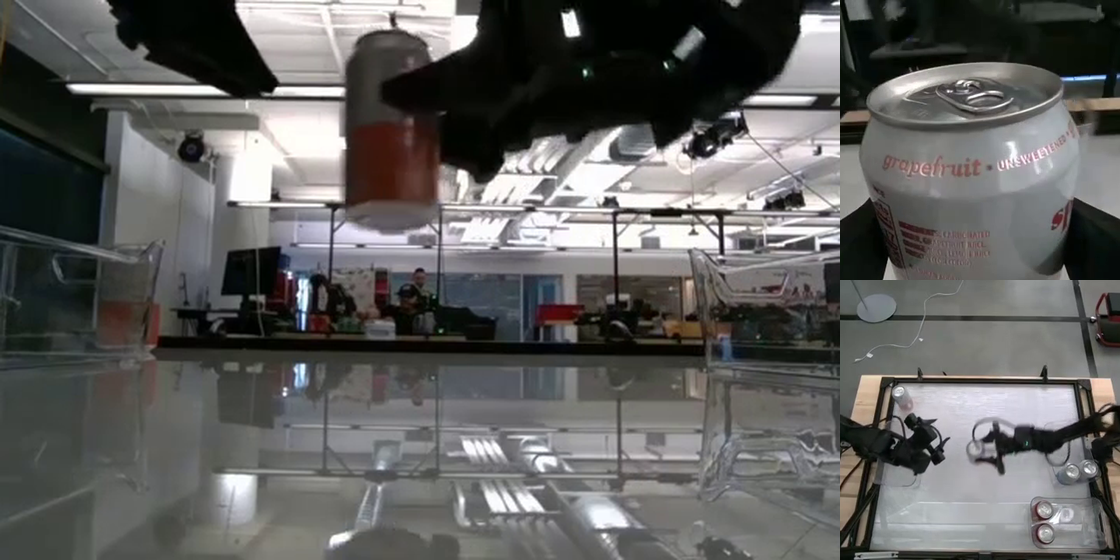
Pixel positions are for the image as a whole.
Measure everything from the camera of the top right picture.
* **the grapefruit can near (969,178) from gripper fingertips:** 1.8 inches
